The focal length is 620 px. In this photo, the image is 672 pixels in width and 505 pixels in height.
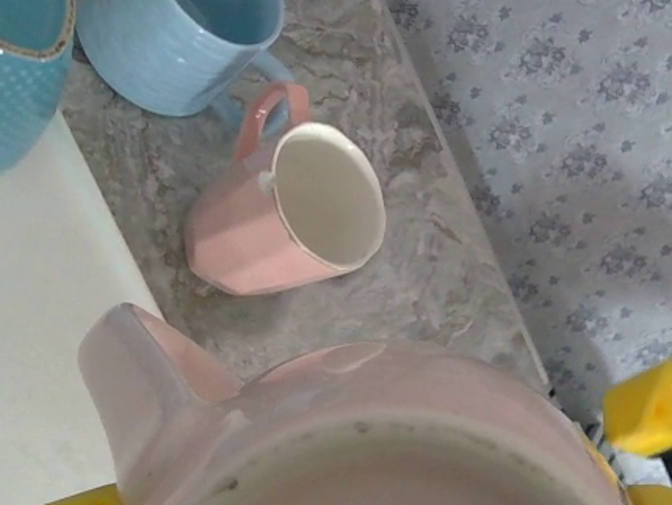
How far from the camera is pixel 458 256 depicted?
60.5cm

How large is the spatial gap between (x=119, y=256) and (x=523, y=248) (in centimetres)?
49.5

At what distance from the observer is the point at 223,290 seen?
400 millimetres

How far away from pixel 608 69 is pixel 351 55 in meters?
0.252

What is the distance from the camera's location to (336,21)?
0.567 meters

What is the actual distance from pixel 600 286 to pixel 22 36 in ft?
1.978

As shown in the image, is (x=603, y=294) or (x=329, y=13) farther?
(x=603, y=294)

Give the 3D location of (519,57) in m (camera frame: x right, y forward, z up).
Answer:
(0.192, 0.643, 0.204)

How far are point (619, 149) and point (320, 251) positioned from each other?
39.7cm

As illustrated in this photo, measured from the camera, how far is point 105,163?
38.0 cm

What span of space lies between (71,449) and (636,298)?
572 mm

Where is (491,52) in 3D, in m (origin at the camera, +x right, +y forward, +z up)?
(0.166, 0.659, 0.213)

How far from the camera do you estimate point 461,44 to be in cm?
67.8

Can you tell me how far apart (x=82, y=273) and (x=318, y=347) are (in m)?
0.174

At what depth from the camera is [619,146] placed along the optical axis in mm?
608

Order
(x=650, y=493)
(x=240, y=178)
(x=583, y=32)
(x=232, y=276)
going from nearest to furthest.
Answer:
(x=650, y=493) → (x=240, y=178) → (x=232, y=276) → (x=583, y=32)

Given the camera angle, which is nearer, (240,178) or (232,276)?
(240,178)

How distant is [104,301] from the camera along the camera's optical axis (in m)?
0.351

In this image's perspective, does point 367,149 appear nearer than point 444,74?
Yes

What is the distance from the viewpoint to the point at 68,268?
34.3 centimetres

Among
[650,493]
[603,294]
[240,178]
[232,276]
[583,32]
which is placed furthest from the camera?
[603,294]

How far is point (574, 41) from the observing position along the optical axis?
1.979 feet

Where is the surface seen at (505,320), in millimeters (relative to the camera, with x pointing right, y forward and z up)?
(178, 632, -72)
